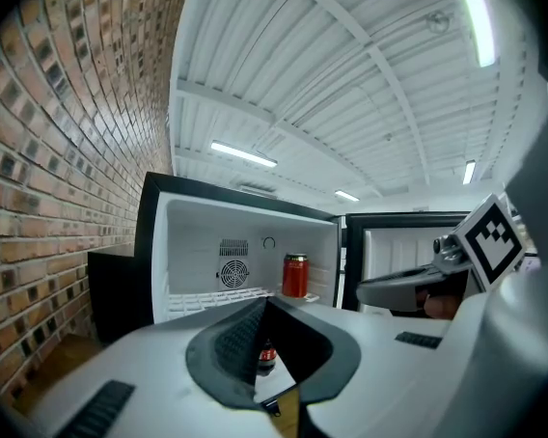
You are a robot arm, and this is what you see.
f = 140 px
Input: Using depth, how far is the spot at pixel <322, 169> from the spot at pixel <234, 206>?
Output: I get 311.4 cm.
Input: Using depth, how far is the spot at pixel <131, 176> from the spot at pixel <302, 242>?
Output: I get 115.5 cm.
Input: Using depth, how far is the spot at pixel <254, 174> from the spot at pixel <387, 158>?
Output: I get 270.8 cm.
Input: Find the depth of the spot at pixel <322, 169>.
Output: Depth: 293.1 cm.
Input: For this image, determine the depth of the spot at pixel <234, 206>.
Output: Close to 19.7 cm.
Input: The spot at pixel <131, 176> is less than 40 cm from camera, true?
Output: No
